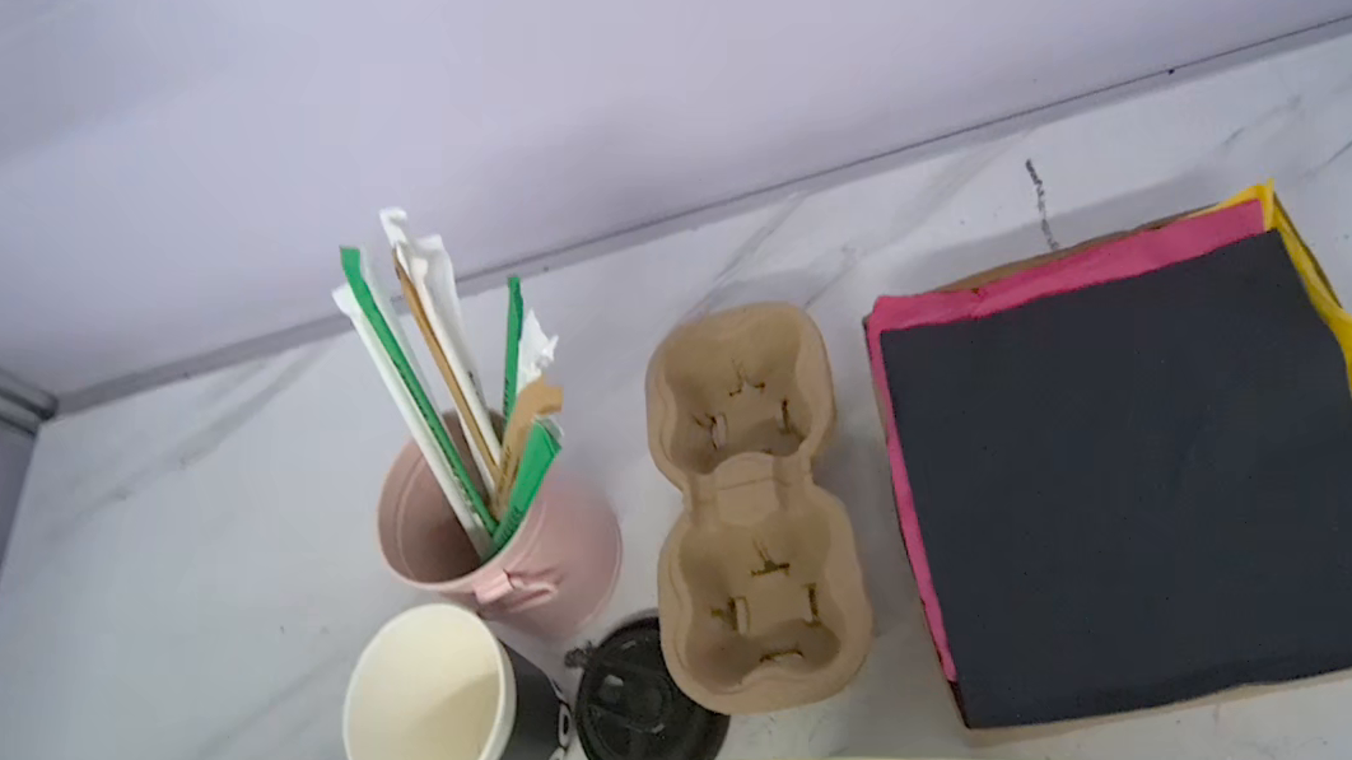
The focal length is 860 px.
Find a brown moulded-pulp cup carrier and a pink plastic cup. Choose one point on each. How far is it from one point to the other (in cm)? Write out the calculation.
Brown moulded-pulp cup carrier: at (767, 611), depth ≈ 46.5 cm
Pink plastic cup: at (546, 584), depth ≈ 43.9 cm
Gap across the image ≈ 11.7 cm
Depth gap = 46.5 - 43.9 = 2.6 cm
Total distance = √(gap across the image² + depth gap²) = √(11.7² + 2.6²) = 12.0 cm
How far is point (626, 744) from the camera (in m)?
0.459
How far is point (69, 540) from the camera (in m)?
0.692
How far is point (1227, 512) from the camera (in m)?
0.381
